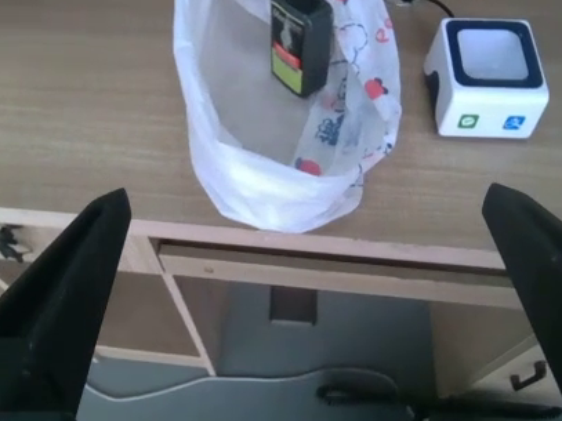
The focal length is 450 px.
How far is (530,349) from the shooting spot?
0.692 meters

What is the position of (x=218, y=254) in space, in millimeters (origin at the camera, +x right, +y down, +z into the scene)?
(-69, 49, 499)

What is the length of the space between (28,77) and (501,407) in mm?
1044

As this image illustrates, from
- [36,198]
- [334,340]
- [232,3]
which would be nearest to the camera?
[36,198]

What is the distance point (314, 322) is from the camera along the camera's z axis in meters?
1.085

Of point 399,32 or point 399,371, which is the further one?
point 399,371

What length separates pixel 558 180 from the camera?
44.8 cm

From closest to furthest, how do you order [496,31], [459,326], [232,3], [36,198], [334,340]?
[36,198], [496,31], [232,3], [459,326], [334,340]

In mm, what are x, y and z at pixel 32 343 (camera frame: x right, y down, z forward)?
(-43, 23, 76)

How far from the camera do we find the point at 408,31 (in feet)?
1.893

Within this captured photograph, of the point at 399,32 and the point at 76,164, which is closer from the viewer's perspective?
the point at 76,164

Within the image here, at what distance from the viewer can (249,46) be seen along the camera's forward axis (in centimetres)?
54.2

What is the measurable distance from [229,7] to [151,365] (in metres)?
0.801

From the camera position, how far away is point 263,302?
43.94 inches

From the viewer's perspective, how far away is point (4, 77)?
51.1 centimetres

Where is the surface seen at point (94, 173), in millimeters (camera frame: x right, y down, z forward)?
(-180, -35, 436)

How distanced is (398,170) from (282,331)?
0.716 meters

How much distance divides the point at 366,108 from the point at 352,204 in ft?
0.336

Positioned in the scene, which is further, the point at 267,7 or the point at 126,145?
the point at 267,7

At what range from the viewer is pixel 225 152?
32.7 centimetres

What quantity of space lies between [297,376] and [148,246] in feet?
2.162

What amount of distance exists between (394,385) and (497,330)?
12.18 inches

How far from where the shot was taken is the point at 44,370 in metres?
0.079
